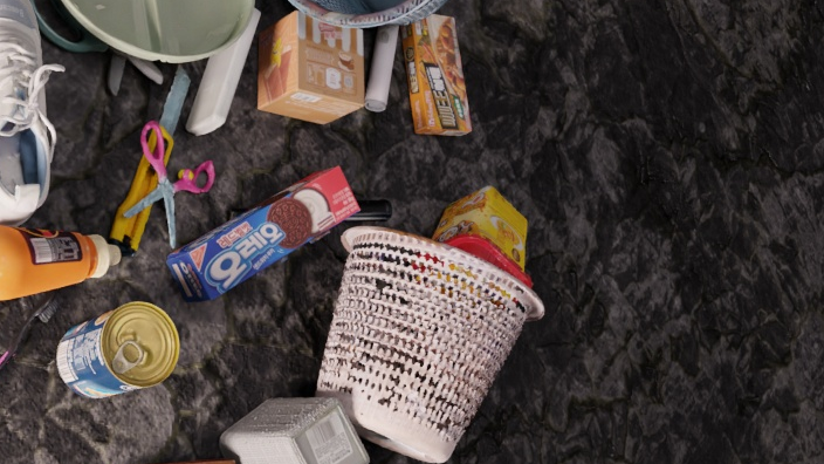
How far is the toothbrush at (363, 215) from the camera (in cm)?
119.2
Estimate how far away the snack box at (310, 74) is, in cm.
119.8
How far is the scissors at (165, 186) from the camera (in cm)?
108.7
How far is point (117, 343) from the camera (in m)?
0.941
